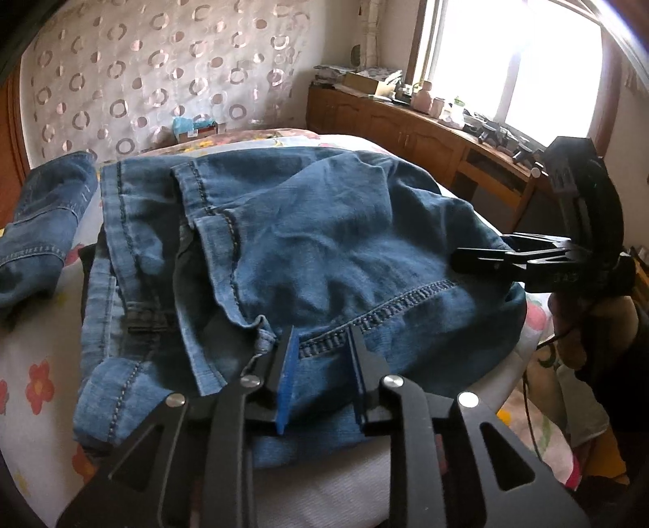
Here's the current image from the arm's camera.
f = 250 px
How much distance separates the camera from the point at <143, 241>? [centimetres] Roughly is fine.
The estimated depth of the point at <143, 241> from the camera is 13 cm.
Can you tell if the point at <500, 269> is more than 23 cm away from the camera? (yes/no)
No
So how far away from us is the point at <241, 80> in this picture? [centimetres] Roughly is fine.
The point at <241, 80> has a depth from the camera of 144 cm.
